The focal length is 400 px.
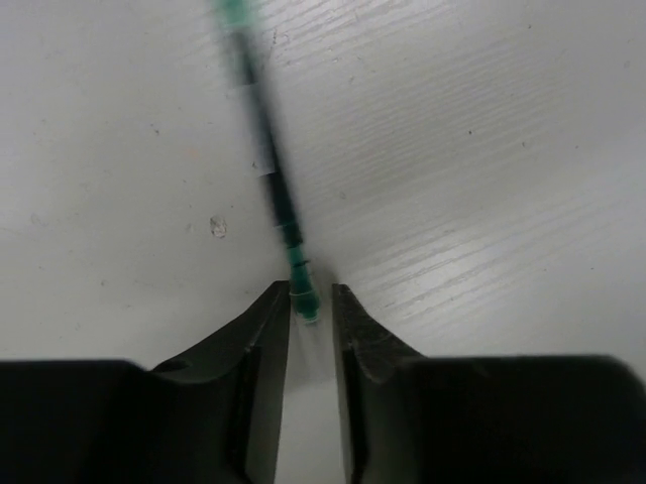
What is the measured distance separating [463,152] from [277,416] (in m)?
0.110

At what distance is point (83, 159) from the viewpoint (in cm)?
13.9

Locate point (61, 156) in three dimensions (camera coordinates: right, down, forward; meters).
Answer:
(-0.094, -0.032, 0.138)

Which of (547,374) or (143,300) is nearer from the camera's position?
(547,374)

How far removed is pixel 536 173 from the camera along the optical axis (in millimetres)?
148

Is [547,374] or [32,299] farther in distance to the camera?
[32,299]

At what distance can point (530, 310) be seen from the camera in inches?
6.25

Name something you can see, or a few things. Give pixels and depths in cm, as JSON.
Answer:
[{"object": "white desk", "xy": [485, 152], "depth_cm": 14.5}]

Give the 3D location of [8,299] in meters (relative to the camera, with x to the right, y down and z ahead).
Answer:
(-0.120, 0.020, 0.147)

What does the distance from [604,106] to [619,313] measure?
8.3 centimetres

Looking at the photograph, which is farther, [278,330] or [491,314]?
[491,314]

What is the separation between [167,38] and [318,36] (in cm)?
5.1

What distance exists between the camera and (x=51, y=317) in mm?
149

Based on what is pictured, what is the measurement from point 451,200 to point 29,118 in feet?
0.501

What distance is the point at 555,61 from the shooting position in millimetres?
140

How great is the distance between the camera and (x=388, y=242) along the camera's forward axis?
0.150m

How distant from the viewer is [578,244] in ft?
0.507

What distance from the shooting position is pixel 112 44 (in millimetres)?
132
